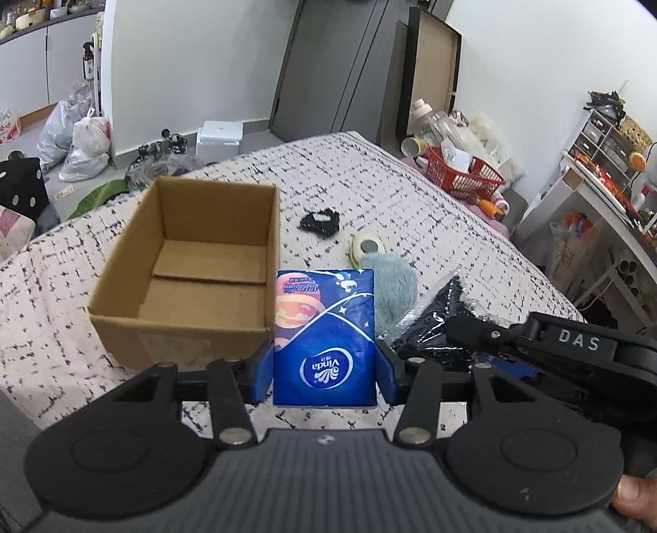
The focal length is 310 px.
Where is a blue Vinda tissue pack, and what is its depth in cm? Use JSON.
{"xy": [325, 336], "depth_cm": 13.3}
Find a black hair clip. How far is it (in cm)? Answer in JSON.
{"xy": [320, 222], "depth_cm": 44.9}
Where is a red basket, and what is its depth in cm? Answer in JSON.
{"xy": [464, 172], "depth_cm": 68.1}
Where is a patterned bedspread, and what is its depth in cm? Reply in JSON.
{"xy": [411, 197], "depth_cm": 58.0}
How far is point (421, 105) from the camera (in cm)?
73.9
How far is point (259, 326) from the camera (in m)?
0.325
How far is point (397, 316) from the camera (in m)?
0.314
